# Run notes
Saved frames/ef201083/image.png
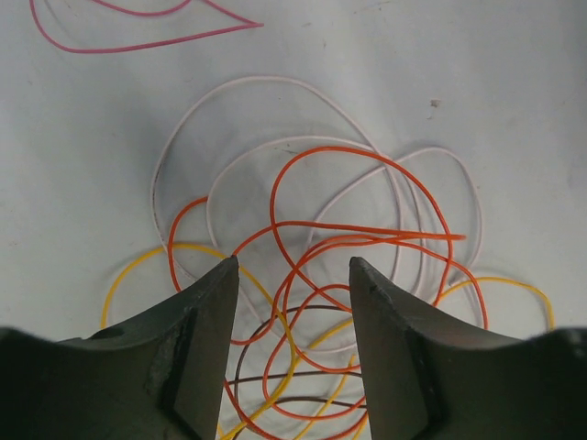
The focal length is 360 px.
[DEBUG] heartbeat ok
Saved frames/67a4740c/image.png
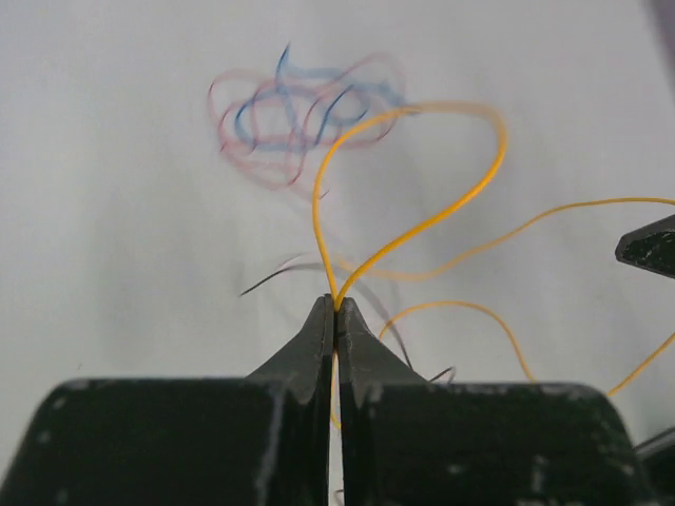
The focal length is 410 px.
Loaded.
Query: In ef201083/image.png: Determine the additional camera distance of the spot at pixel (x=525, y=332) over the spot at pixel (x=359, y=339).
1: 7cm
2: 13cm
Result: 1
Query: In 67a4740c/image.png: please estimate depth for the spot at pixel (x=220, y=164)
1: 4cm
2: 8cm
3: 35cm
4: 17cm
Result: 3
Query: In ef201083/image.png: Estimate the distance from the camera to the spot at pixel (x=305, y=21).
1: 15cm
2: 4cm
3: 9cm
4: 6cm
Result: 1
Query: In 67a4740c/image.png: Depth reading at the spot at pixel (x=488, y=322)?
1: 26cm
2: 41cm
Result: 2
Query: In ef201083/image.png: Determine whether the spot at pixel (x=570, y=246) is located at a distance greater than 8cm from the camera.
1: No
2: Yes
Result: 2
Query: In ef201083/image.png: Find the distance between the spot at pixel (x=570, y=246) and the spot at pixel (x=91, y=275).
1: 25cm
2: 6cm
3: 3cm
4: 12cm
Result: 1
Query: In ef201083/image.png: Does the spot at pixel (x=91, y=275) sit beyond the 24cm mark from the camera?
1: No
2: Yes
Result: 1
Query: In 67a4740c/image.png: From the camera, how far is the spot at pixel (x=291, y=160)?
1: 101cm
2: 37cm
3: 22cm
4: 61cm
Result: 2
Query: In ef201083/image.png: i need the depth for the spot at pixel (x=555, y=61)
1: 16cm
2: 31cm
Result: 1
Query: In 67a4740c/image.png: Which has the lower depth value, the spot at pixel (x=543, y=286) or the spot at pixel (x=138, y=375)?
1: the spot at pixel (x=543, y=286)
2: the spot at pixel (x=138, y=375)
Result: 2
